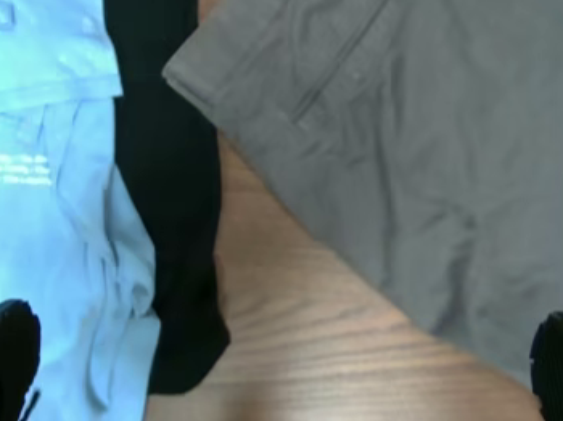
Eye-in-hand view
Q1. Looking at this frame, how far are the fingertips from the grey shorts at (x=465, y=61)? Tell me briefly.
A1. 14.5in from the fingertips.

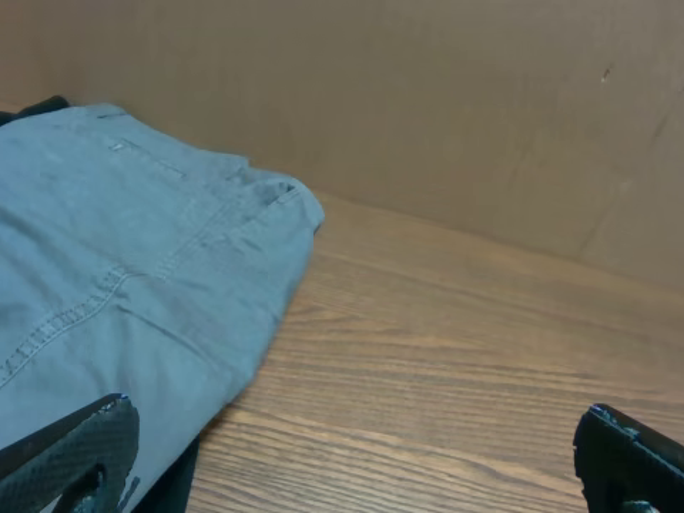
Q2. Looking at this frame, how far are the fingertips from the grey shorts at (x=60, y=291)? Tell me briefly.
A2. 8.9in from the fingertips.

